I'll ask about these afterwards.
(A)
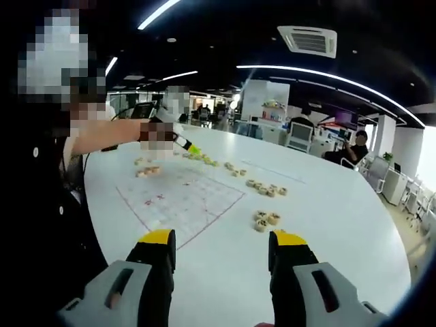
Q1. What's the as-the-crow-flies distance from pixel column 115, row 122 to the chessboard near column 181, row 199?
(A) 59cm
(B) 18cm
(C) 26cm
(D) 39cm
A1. (C)

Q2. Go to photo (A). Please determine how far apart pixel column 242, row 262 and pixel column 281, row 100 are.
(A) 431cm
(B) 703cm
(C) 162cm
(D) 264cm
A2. (A)

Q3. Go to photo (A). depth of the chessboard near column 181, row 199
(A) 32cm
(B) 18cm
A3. (A)

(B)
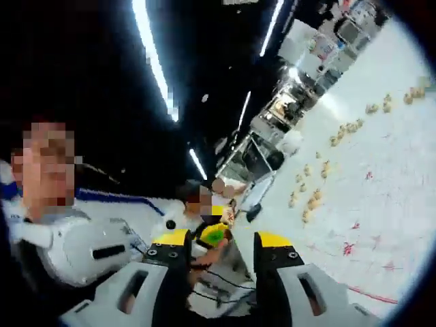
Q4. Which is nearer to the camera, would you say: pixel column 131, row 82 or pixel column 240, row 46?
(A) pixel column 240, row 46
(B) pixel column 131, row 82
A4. (B)

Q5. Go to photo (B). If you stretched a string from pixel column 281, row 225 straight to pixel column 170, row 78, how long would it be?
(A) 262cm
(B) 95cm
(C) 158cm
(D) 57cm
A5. (A)

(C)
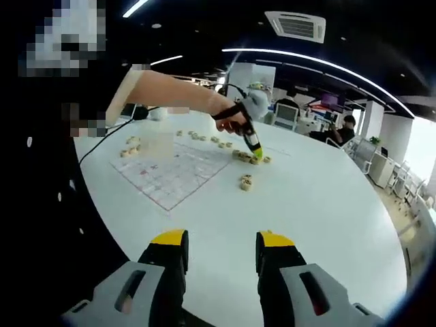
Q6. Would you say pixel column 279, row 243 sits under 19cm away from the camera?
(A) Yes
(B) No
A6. (A)

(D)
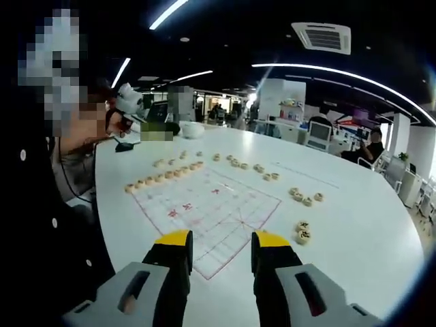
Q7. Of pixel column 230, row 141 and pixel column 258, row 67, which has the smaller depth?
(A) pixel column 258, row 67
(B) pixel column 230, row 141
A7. (B)

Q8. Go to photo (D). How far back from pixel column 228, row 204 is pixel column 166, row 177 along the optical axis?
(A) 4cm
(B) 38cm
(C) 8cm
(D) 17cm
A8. (C)

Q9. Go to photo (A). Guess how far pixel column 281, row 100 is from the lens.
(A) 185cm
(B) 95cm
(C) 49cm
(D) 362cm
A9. (D)

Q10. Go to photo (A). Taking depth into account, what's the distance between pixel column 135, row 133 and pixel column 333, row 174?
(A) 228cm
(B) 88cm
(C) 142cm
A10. (B)

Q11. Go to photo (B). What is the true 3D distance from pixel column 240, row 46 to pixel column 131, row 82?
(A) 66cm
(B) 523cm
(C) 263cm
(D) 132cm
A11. (C)

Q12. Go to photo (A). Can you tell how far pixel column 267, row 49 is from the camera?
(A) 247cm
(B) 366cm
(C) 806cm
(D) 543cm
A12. (A)

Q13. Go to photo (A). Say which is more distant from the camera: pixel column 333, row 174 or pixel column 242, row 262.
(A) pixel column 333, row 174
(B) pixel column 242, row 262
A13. (A)

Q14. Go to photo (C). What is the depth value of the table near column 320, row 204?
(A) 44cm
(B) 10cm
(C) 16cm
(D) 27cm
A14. (D)

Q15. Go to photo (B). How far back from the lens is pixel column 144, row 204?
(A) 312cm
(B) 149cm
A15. (A)

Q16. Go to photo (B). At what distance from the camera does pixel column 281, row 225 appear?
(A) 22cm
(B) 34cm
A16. (B)

